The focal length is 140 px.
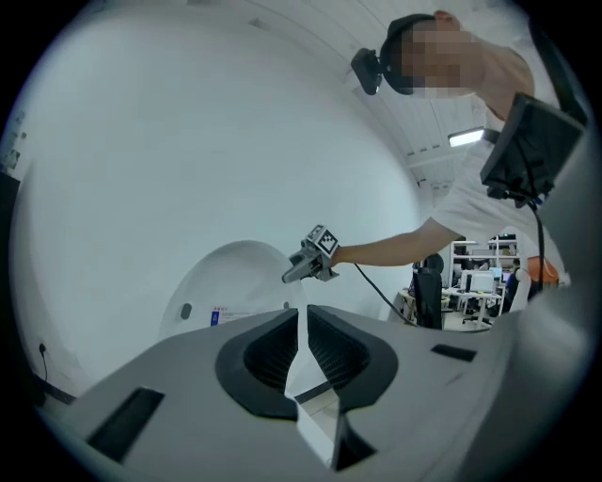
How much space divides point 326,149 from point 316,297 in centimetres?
85.0

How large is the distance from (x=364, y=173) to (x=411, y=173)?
1.890 metres

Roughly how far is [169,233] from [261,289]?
35.5 cm

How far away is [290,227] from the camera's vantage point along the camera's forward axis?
61.6cm

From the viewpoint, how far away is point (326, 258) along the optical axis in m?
0.375

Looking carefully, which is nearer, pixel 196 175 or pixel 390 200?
pixel 196 175

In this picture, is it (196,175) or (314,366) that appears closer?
(196,175)

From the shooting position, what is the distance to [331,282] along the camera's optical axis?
0.757 m

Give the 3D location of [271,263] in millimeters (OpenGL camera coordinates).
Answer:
(-104, -84, -471)

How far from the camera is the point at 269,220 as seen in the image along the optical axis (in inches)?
22.07

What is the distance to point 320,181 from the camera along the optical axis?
72.9cm

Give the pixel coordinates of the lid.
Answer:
(227, 283)

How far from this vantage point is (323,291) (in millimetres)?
717

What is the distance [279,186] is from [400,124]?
2106 millimetres

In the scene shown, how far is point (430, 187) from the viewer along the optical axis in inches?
92.13

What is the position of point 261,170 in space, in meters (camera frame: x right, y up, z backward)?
(-0.168, 0.277, -0.539)

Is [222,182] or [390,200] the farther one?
[390,200]

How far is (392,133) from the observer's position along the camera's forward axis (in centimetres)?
157.0
